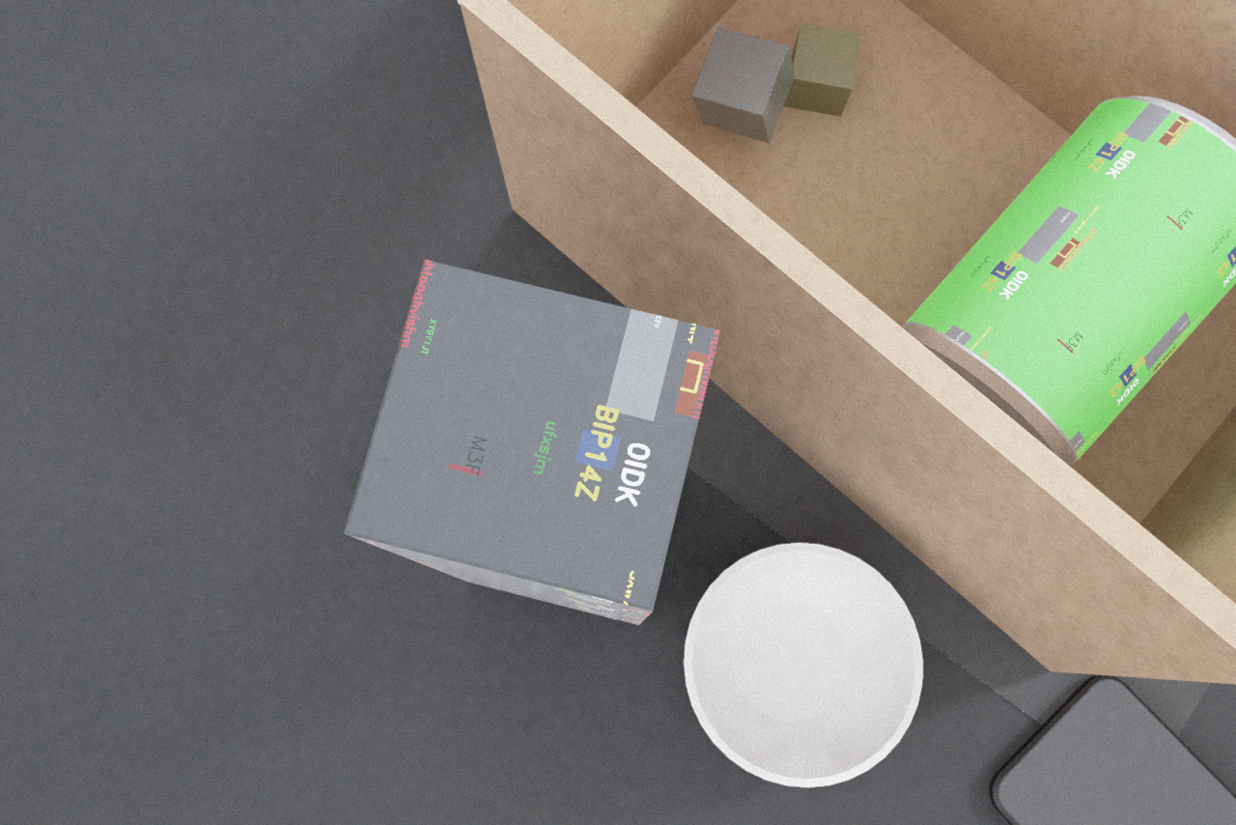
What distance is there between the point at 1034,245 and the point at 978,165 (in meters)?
0.151

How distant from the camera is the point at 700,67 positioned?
1.722ft

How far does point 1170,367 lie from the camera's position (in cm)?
49.7

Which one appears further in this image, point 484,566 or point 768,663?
point 768,663

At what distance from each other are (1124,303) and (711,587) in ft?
0.590

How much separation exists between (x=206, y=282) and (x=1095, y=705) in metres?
0.413

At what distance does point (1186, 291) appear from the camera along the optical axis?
14.60 inches

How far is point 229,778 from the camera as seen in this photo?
470 mm

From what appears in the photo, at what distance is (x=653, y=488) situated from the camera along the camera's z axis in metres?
0.268

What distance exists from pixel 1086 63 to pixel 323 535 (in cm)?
36.9

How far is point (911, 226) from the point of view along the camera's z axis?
51.0 cm

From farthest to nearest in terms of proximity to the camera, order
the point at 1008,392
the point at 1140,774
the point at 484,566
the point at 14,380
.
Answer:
1. the point at 14,380
2. the point at 1140,774
3. the point at 1008,392
4. the point at 484,566

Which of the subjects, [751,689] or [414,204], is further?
[414,204]

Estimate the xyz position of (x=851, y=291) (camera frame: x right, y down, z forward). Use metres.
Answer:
(0.066, -0.034, 0.331)

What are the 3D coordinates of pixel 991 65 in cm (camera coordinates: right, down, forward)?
(16.7, -15.5, 51.9)

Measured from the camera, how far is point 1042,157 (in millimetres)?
516

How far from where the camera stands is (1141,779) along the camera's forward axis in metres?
0.460
